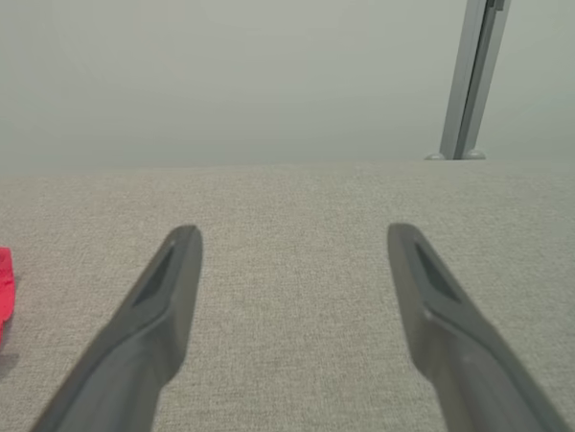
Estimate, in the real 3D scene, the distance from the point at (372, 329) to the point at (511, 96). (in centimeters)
about 63.5 cm
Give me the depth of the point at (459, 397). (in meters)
about 0.069 m
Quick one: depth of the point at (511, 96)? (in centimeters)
about 75.3 cm
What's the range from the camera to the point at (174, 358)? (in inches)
about 3.3 in
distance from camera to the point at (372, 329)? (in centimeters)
about 27.0 cm
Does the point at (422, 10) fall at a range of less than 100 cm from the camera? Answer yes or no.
yes
